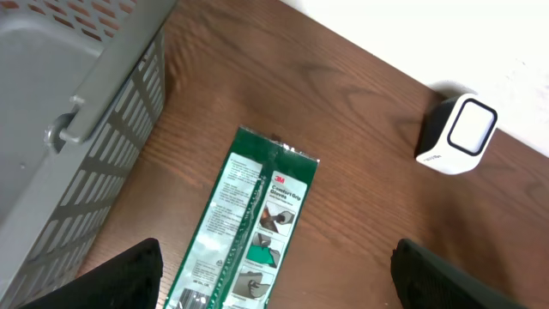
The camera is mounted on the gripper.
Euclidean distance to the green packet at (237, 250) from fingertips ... 323 mm
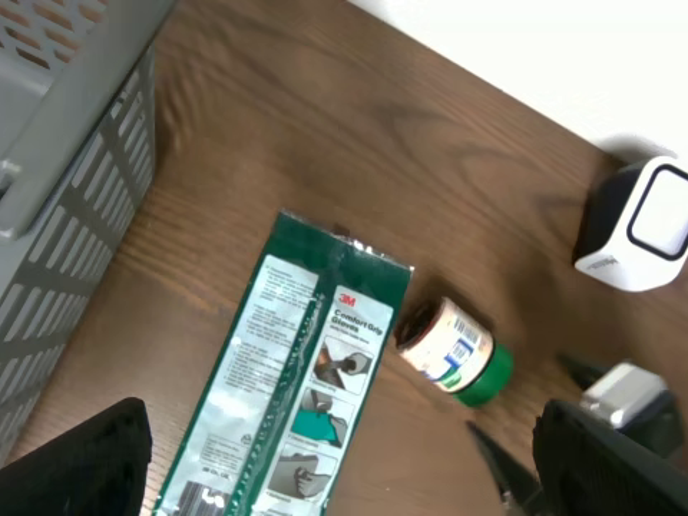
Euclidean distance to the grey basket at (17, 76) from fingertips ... 422 mm
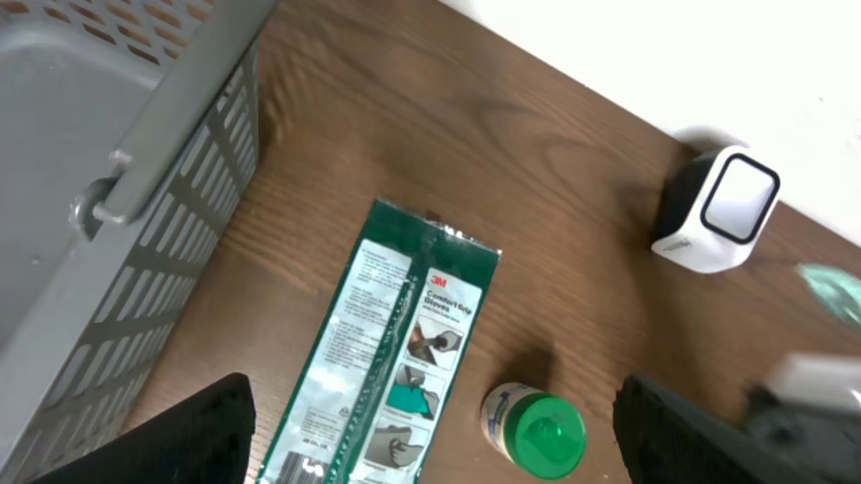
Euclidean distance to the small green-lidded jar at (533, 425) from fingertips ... 299 mm
